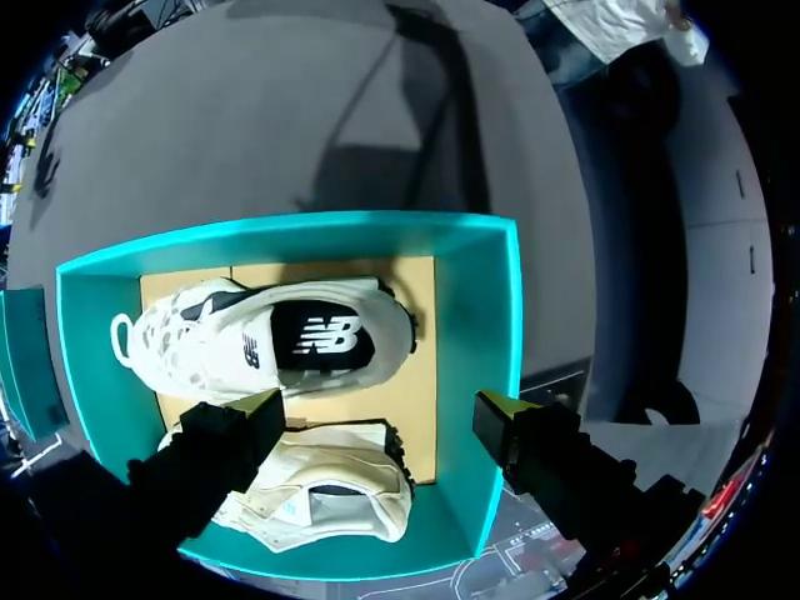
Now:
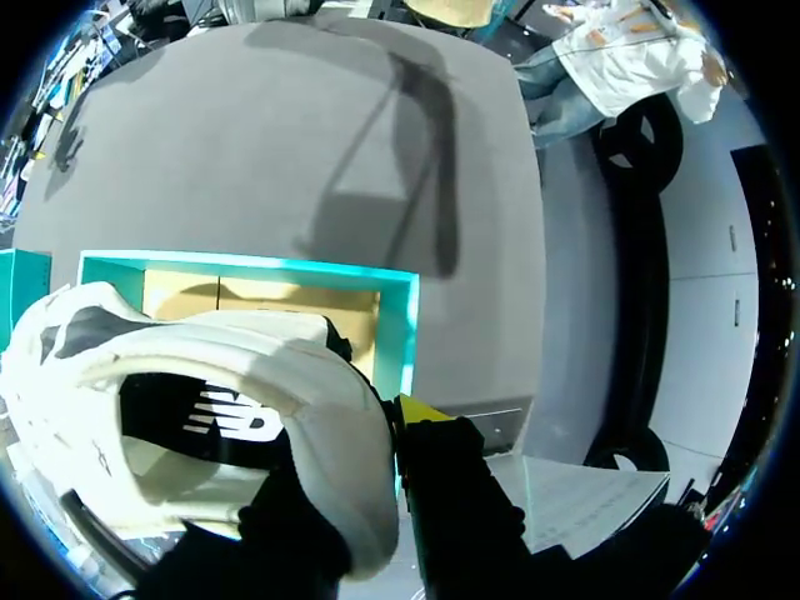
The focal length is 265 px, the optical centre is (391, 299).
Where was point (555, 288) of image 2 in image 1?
hidden
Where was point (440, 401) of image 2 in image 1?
hidden
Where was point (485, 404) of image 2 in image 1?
[551, 370]
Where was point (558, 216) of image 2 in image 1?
hidden
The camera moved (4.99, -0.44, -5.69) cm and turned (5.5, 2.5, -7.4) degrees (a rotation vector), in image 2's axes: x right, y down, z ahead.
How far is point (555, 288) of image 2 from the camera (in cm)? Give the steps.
Same point in image 1: hidden, so can't triangulate
Depth ~ 138.9 cm
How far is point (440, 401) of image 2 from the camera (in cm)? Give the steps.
Same point in image 1: hidden, so can't triangulate
Depth ~ 35.4 cm
